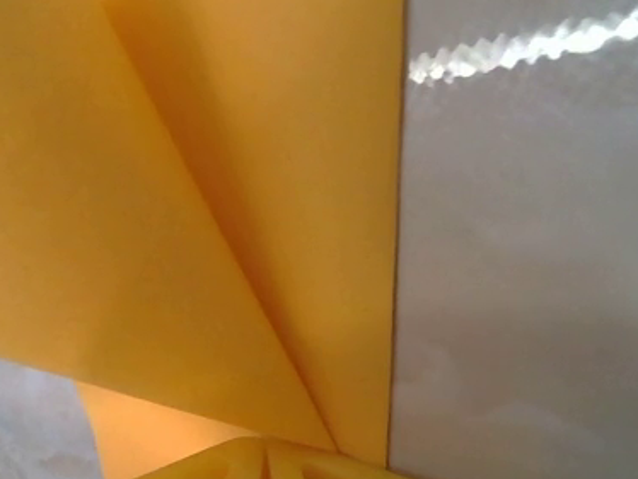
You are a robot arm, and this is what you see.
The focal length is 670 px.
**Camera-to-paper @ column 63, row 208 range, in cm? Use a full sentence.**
The paper @ column 63, row 208 is at a depth of 6.6 cm.

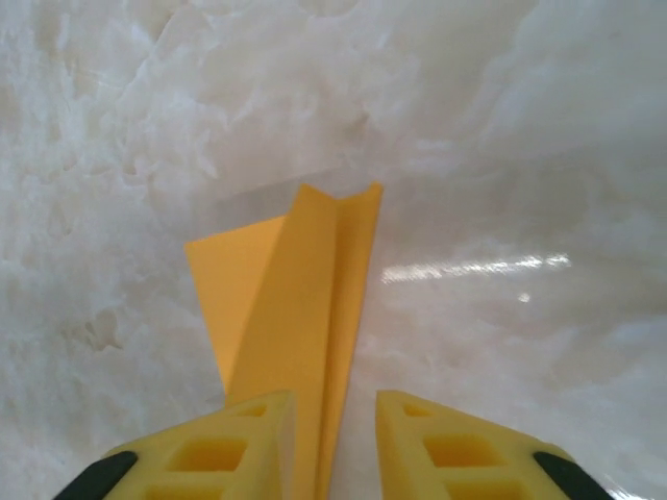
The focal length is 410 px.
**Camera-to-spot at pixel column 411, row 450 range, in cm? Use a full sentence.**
The spot at pixel column 411, row 450 is at a depth of 6.4 cm.

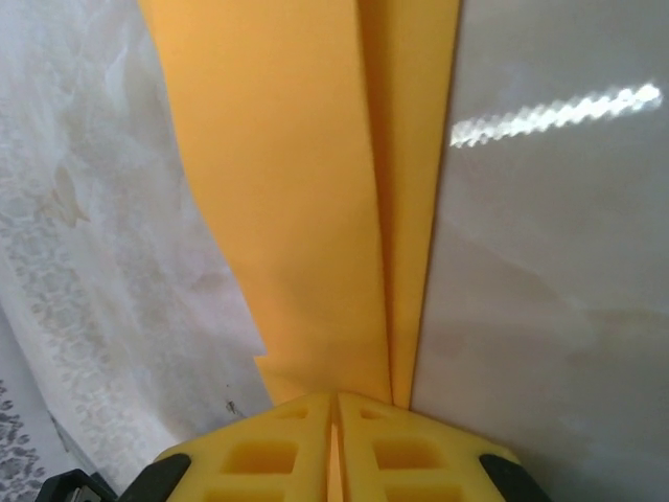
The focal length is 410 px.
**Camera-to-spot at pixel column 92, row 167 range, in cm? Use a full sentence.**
The spot at pixel column 92, row 167 is at a depth of 15.1 cm.

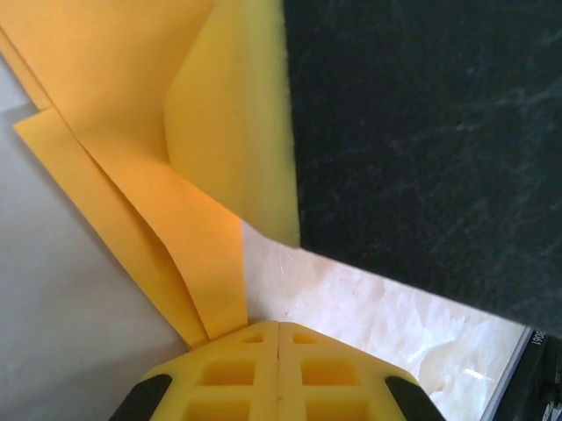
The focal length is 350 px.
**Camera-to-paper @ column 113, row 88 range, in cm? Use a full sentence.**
The paper @ column 113, row 88 is at a depth of 6.3 cm.

